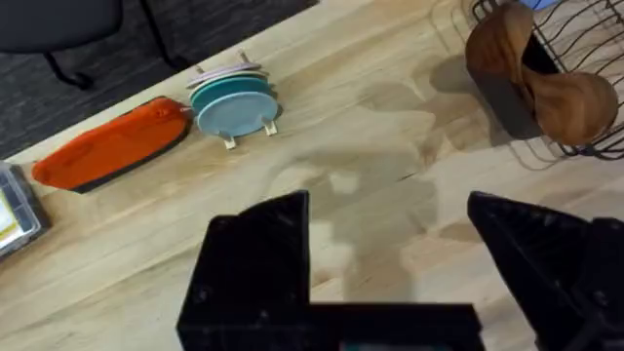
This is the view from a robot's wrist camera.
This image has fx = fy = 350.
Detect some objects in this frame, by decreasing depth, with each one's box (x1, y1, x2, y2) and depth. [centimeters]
- black chair: [0, 0, 189, 90], 111.4 cm
- clear plastic box: [0, 161, 51, 259], 55.6 cm
- black wire dish rack: [471, 0, 624, 160], 54.4 cm
- blue plate: [196, 92, 279, 136], 50.0 cm
- pink plate: [186, 62, 261, 89], 46.2 cm
- blue plate: [191, 77, 271, 113], 46.2 cm
- black utensil holder: [468, 35, 559, 139], 45.4 cm
- wooden spoon: [465, 2, 533, 106], 37.8 cm
- wooden spoon: [523, 66, 619, 145], 32.7 cm

